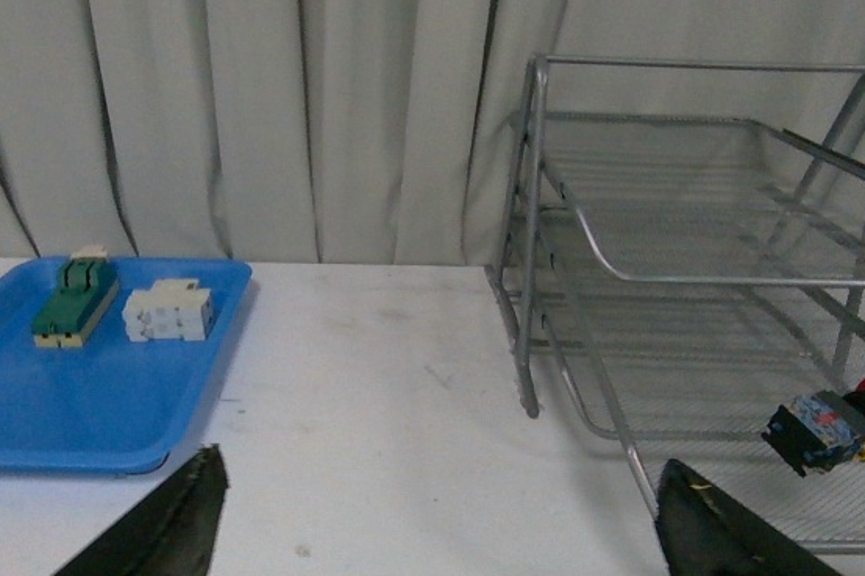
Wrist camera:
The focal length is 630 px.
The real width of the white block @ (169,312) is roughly 80mm.
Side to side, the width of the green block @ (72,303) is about 54mm.
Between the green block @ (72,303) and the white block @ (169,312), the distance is 102mm.
